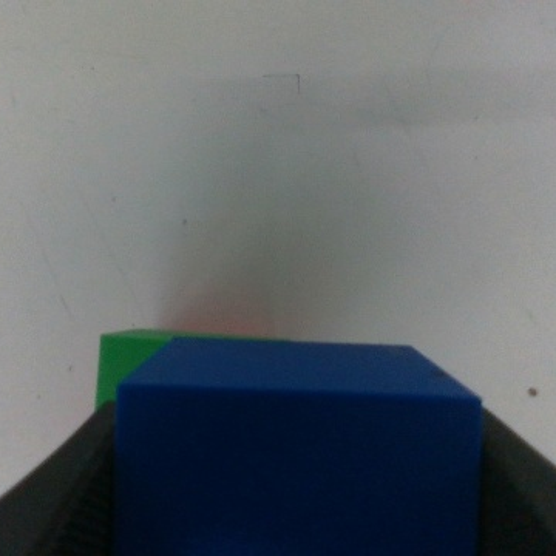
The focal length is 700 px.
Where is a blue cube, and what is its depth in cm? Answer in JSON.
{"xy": [300, 445], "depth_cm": 9.2}
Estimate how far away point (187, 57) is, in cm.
28.2
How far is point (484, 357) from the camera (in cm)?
27.2
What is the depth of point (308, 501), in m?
0.092
